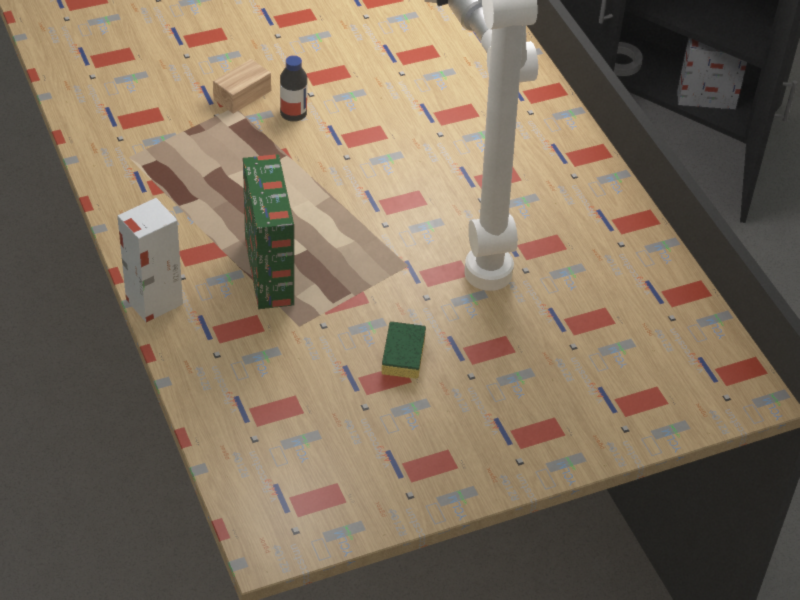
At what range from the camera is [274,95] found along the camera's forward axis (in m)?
3.316

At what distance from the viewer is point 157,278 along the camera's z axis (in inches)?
112.28

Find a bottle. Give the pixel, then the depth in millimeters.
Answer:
(293,90), 3212 millimeters

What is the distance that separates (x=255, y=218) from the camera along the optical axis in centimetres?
281.0

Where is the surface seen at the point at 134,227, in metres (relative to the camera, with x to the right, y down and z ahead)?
(-0.425, -0.116, 2.776)

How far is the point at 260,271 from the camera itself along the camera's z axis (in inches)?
113.00

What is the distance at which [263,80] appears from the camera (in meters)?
3.285

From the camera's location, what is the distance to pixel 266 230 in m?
2.803

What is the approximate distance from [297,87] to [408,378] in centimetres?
66.5

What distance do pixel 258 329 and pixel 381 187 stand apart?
0.410 m

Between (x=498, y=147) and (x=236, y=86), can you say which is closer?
(x=498, y=147)

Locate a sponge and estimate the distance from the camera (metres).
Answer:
(403, 350), 2.852 metres

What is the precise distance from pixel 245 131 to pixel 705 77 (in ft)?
5.515

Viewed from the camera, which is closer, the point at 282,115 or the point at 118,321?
the point at 282,115

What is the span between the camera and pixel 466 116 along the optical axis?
3300mm

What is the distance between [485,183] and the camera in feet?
9.373

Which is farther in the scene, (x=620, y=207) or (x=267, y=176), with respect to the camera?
(x=620, y=207)

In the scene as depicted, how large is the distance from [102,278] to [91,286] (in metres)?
0.035

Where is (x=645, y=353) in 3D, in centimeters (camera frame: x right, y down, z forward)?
(41.2, 9.0, 291.0)
